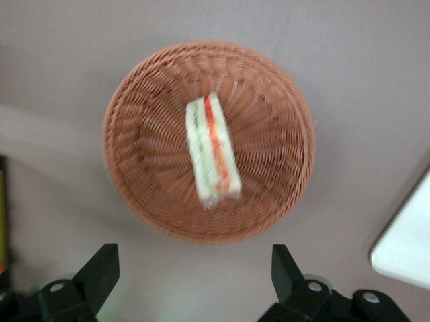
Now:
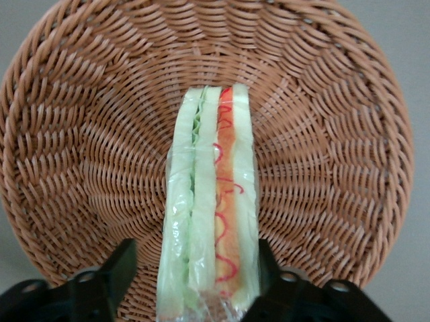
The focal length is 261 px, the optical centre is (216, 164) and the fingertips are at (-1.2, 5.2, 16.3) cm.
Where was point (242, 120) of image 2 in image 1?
[217, 111]
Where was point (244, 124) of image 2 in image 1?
[219, 113]
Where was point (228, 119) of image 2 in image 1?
[210, 113]
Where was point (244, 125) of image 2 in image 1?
[219, 114]
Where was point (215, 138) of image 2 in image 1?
[206, 123]
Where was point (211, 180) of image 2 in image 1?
[208, 142]
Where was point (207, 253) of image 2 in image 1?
[214, 169]
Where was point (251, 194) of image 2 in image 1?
[228, 144]
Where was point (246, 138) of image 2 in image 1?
[220, 120]
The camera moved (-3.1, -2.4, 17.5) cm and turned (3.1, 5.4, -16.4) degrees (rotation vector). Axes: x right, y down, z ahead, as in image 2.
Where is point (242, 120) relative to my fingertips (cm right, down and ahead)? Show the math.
In image 1: (217, 111)
Lens distortion: small
Corrected for the turn = (217, 111) rotated by (-3.1, -5.4, 16.4) degrees = (206, 124)
Disparity in x = 206 - 242 = -36 px
Pixels from centre = 206 - 216 = -10 px
Depth = (focal length × move right - pixels from centre × move ahead) / disparity = (261 × (-3.1) - (-10) × 17.5) / (-36) = (-809.1 - (-175)) / (-36) = -634.1 / (-36) = 17.6 cm
Right of the camera = (x - centre x) × depth / focal length = (242 - 216) × 17.6 / 261 = 1.8 cm
Down from the camera = (y - centre y) × depth / focal length = (120 - 164) × 17.6 / 261 = -3.0 cm
Offset = (right, down, depth) - fingertips = (1.8, -3.0, 17.6) - (-1.2, 5.2, 16.3) = (3.0, -8.2, 1.3) cm
Is that point where the fingertips would close? no
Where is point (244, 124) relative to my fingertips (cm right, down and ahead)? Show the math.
In image 1: (219, 113)
Lens distortion: small
Corrected for the turn = (219, 113) rotated by (-3.1, -5.4, 16.4) degrees = (207, 127)
Disparity in x = 207 - 244 = -37 px
Pixels from centre = 207 - 216 = -9 px
Depth = (focal length × move right - pixels from centre × move ahead) / disparity = (261 × (-3.1) - (-9) × 17.5) / (-37) = (-809.1 - (-157.5)) / (-37) = -651.6 / (-37) = 17.6 cm
Right of the camera = (x - centre x) × depth / focal length = (244 - 216) × 17.6 / 261 = 1.9 cm
Down from the camera = (y - centre y) × depth / focal length = (124 - 164) × 17.6 / 261 = -2.7 cm
Offset = (right, down, depth) - fingertips = (1.9, -2.7, 17.6) - (-1.2, 5.2, 16.3) = (3.1, -7.9, 1.3) cm
Is that point where the fingertips would close? no
